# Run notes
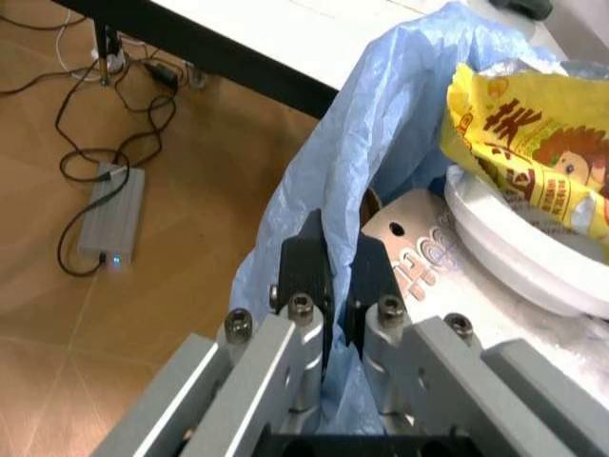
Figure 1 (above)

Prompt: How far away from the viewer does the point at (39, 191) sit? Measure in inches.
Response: ~36 inches

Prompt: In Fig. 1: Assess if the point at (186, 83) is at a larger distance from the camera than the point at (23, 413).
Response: Yes

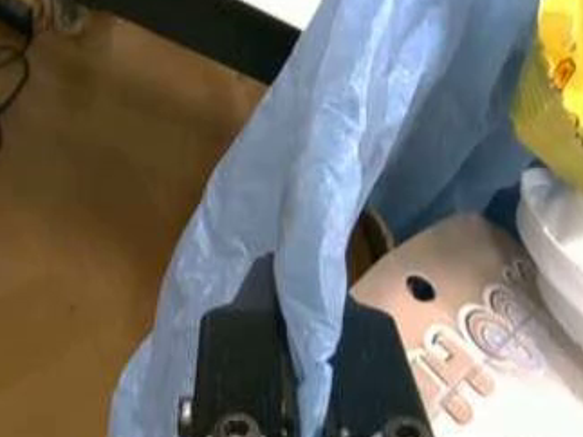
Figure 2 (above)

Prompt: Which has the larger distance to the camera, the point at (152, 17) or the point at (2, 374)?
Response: The point at (2, 374)

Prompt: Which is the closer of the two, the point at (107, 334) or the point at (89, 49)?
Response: The point at (107, 334)

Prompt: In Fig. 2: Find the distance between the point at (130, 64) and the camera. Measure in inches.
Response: ~57 inches

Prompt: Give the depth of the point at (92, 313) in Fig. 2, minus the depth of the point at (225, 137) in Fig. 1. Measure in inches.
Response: -10 inches

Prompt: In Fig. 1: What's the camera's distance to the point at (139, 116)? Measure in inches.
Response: ~47 inches

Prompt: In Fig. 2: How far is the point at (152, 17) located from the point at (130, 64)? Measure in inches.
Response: ~46 inches

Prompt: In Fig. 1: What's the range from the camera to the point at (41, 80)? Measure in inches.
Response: ~43 inches

